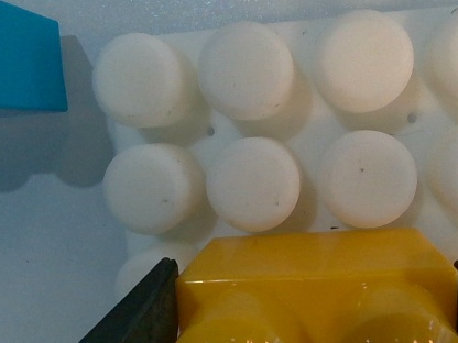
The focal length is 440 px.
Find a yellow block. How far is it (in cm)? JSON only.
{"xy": [337, 317], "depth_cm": 8.8}
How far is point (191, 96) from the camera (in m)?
0.126
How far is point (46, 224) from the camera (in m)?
0.160
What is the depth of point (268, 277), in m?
0.091
